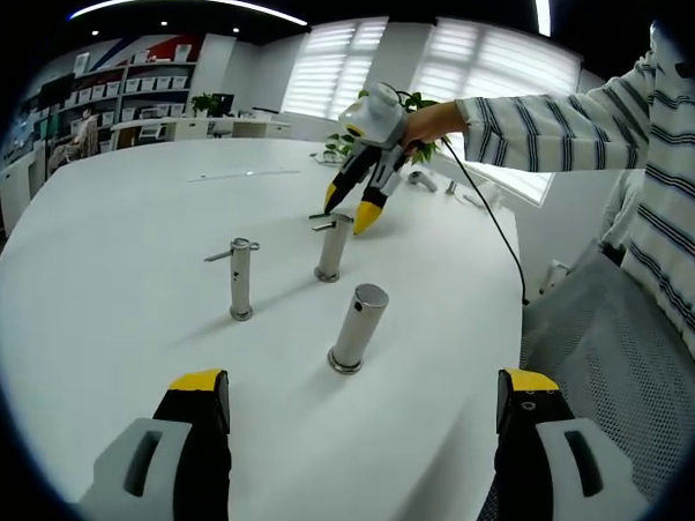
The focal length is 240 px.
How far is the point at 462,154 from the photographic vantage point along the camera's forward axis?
6.728 feet

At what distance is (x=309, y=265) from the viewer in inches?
10.21

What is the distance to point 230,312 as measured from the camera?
17.4 cm

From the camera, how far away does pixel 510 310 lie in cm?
29.1

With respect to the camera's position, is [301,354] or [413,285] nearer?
[301,354]

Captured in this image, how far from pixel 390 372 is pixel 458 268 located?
24.8 cm

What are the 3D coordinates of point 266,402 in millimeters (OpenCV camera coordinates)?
(-51, 86, 124)

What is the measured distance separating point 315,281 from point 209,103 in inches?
131.51

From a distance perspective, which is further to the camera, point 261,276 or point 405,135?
point 405,135

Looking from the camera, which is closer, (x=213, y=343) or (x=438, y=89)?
(x=213, y=343)

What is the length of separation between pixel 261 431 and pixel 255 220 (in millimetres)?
268

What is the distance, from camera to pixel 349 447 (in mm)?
111

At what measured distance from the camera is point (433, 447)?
0.117 m

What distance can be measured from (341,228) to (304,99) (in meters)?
3.941

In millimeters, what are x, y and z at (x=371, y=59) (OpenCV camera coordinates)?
(266, -2620, 2353)

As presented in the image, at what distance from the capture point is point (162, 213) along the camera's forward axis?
0.264m

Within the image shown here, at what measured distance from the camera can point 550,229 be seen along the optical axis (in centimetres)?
167.9

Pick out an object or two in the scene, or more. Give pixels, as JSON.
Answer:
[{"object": "striped sleeve", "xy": [551, 123]}]
